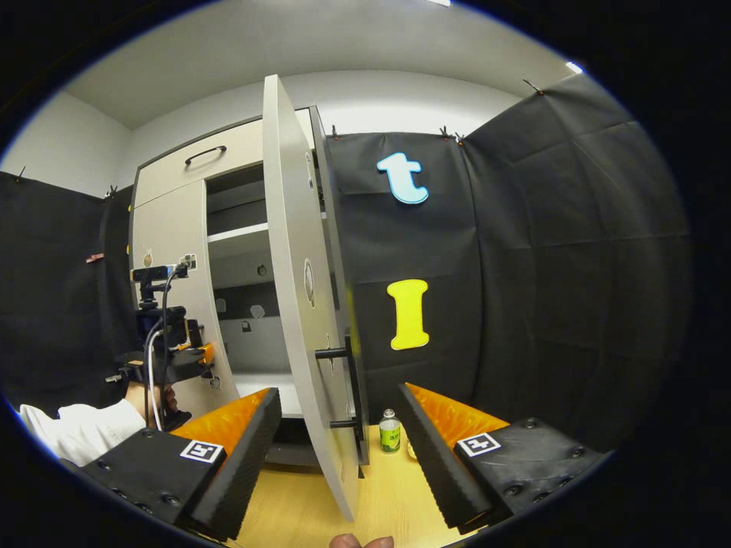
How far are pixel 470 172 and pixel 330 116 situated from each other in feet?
2.350

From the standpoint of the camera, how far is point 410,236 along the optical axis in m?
0.893

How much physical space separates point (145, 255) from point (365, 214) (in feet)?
2.362

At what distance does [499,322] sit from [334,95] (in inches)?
56.93

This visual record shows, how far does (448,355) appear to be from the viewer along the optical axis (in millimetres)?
913

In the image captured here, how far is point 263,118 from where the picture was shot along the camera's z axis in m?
0.166

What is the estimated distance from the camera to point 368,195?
0.878 metres

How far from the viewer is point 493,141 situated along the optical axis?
0.780 m

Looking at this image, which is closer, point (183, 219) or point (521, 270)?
point (183, 219)

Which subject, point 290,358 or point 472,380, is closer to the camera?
point 290,358

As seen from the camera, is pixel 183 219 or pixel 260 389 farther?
pixel 260 389

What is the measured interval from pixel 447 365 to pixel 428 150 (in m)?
1.048

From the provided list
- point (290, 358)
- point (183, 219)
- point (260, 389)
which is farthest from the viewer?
point (260, 389)

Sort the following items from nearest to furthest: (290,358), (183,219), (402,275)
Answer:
(290,358), (183,219), (402,275)

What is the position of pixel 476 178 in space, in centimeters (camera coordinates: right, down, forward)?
(49.6, -46.7, 91.5)

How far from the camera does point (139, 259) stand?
1.212ft

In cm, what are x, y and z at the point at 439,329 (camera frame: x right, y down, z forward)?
(29.6, 24.1, 90.7)

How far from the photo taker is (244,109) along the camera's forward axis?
0.890 meters

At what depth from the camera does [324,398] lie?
0.643 ft

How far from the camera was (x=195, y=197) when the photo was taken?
0.385m

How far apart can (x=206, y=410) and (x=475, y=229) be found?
44.46 inches

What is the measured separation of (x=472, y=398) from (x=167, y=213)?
1.347m

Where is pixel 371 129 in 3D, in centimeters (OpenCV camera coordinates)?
(5.1, -75.3, 94.6)
